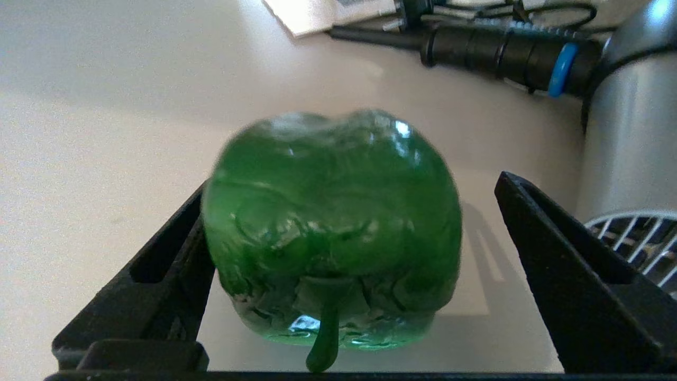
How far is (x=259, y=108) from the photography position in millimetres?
224

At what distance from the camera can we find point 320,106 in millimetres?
227

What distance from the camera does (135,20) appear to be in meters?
0.313

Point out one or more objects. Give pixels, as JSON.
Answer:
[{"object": "blue ring", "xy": [562, 69]}, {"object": "grey hair dryer", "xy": [629, 137]}, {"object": "green bell pepper", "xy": [331, 228]}]

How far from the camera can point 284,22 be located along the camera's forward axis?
0.290 metres
